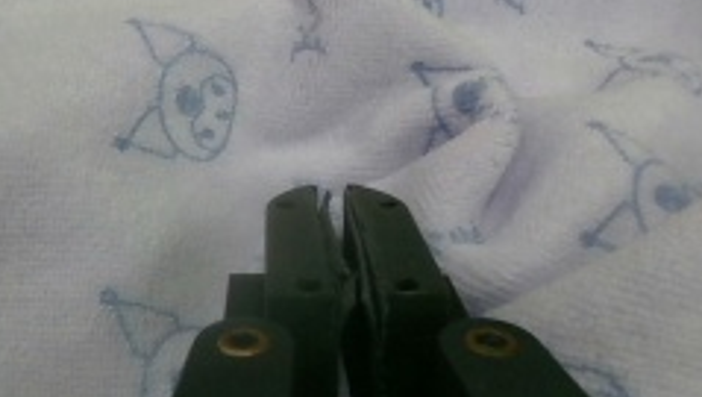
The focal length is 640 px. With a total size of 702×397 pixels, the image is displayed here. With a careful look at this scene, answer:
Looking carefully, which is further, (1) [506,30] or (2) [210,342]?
(1) [506,30]

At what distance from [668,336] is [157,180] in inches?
3.38

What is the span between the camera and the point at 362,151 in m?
0.126

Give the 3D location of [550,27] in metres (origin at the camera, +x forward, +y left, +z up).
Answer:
(0.172, -0.051, 0.044)

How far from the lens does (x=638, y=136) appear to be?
139 millimetres

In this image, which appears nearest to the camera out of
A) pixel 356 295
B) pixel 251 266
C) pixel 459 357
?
pixel 459 357

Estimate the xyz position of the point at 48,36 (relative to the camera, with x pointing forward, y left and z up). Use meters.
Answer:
(0.114, 0.057, 0.031)

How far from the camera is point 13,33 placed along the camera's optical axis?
0.369 feet

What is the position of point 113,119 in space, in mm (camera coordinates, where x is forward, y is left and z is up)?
(108, 42, 14)

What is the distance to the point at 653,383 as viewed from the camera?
10.4 centimetres

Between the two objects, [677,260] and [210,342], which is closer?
[210,342]

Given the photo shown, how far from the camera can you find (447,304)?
0.261 ft

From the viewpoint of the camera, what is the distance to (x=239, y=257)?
10.9 centimetres

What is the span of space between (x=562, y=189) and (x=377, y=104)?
0.125 ft

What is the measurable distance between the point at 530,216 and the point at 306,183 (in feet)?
0.134

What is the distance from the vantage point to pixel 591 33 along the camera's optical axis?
0.174 m

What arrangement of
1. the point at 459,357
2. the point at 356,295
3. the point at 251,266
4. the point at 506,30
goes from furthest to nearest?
the point at 506,30, the point at 251,266, the point at 356,295, the point at 459,357

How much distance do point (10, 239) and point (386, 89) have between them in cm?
7.5

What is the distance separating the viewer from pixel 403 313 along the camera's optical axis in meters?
0.077

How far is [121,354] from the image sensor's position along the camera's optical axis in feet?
0.307

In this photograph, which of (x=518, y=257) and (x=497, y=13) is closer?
(x=518, y=257)

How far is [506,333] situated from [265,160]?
61 millimetres
